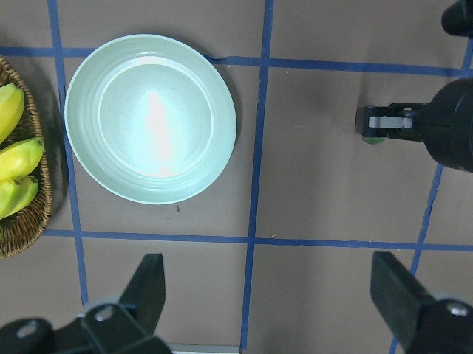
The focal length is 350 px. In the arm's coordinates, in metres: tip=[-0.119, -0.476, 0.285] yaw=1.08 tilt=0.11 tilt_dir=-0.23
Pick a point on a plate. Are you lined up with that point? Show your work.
Plate: at (150, 110)
Where the gripper would land: (249, 136)
Gap right in the image ≈ -0.118 m
Gap up in the image ≈ 0.036 m
Image right, in the arm's axes = (cos(yaw), sin(yaw)) = (cos(1.08), sin(1.08)) = (0.471, 0.882)
Image up, in the arm's axes = (-sin(yaw), cos(yaw)) = (-0.882, 0.471)
Move = gap right × image right + gap up × image up = -0.118 × (0.471, 0.882) + 0.036 × (-0.882, 0.471) = (-0.087, -0.087) m
Target = tip + move = (-0.119, -0.476) + (-0.087, -0.087) = (-0.206, -0.563) m
Length of the move = √((-0.087)² + (-0.087)²) = 0.123 m
Lined up (within 0.02 m)? 0.123 ≥ 0.02, so no
